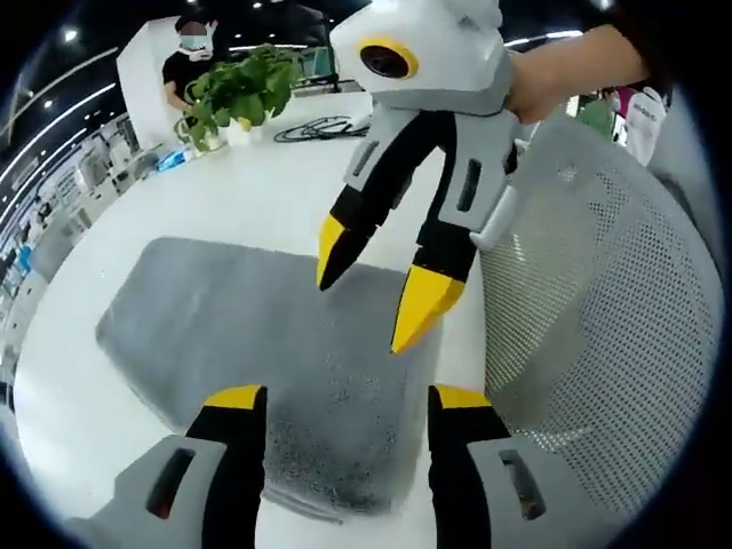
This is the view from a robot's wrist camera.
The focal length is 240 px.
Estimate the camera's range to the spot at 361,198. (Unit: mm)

Depth: 138mm.

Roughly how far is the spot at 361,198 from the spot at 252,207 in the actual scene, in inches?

They're about 9.4in apart.

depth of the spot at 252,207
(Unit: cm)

Depth: 31.4cm.

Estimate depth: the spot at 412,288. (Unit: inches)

It's about 4.5in away.

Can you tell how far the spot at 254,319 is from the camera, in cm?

Depth: 18.0cm.

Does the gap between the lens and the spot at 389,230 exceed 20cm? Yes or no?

Yes.

